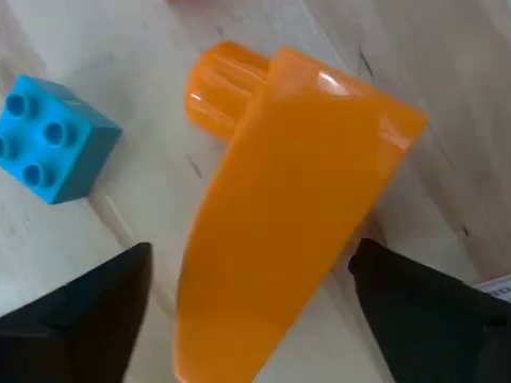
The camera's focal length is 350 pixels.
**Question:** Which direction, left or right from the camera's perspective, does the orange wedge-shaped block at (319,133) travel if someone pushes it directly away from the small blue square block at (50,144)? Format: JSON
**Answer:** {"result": "right"}

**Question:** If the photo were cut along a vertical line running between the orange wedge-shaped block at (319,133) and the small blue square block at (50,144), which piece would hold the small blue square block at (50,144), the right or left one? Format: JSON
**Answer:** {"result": "left"}

